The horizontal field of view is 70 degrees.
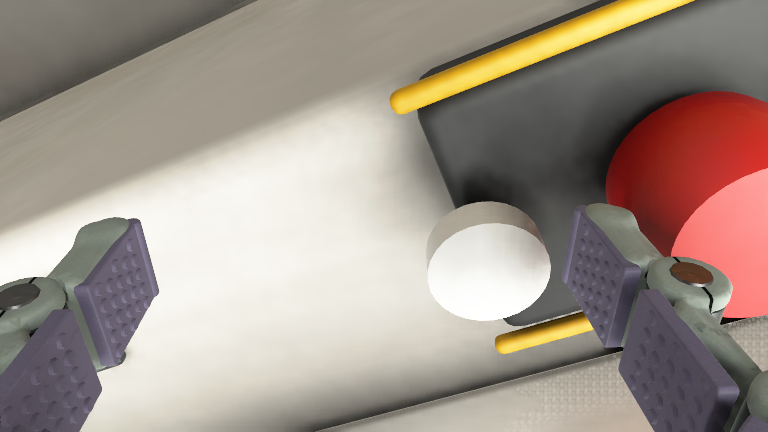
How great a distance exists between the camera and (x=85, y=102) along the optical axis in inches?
21.18

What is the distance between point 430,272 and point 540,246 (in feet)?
0.105

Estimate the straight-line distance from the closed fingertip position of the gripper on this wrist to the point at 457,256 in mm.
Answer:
29

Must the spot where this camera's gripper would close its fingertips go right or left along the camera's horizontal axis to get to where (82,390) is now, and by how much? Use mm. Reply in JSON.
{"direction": "left", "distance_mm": 52}

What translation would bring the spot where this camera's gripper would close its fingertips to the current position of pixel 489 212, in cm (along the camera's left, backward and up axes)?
(-3.6, -1.6, 0.9)

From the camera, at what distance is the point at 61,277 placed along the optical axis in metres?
0.110

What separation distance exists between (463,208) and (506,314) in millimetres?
33

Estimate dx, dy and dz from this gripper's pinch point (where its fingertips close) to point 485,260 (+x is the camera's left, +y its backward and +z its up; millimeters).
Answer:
(-34, -9, -4)

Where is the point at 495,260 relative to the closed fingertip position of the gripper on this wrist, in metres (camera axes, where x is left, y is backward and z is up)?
(-0.036, -0.009, -0.004)

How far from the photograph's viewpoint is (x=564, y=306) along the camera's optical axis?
0.638 feet

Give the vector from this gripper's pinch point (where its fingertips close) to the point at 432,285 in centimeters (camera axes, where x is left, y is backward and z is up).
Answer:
(-2.0, -2.1, -1.3)

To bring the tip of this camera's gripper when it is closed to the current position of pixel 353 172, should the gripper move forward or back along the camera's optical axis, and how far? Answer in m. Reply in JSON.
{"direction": "forward", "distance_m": 0.064}

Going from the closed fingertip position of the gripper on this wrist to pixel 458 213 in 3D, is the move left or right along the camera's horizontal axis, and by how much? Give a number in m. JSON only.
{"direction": "right", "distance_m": 0.028}

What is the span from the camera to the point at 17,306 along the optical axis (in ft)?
0.331

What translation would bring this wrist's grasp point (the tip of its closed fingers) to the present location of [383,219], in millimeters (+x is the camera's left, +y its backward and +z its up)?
(-6, -75, 7)

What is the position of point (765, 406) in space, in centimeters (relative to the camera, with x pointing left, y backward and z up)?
(-5.6, -8.0, -2.8)

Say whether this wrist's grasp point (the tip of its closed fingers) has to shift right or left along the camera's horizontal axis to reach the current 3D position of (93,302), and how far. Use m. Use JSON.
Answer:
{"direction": "left", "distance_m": 0.053}

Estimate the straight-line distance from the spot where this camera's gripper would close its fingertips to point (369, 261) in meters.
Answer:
0.087

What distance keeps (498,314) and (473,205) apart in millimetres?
33

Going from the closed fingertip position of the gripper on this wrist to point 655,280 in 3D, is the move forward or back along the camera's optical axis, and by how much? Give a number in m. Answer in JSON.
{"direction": "back", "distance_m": 0.032}
